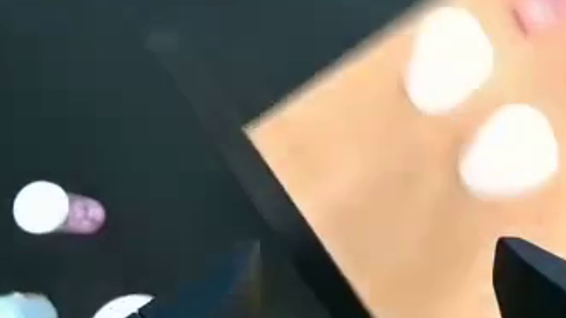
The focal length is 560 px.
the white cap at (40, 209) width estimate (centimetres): 2.7
